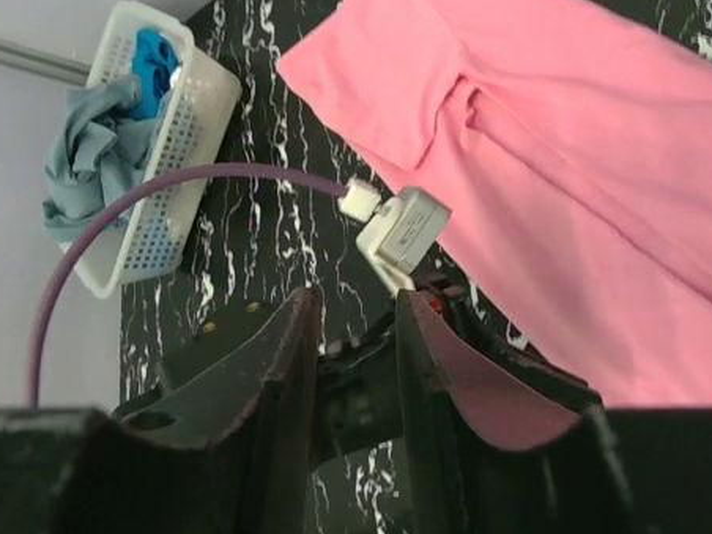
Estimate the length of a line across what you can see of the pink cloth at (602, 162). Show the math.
Physical size ≈ 22.9 cm
Edge pixels: (521, 328), (663, 38)
Apparent size = √((663 − 521)² + (328 − 38)²) = 323 px
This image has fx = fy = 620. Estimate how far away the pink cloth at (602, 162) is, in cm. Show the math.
Distance from the camera = focal length × physical size ÷ apparent size = 620 × 22.9 ÷ 323 = 44.0 cm
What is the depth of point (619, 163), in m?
0.43
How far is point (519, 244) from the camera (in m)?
0.48
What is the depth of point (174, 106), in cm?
69.7
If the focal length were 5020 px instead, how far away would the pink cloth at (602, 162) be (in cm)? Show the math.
Distance from the camera = focal length × physical size ÷ apparent size = 5020 × 22.9 ÷ 323 = 355.9 cm
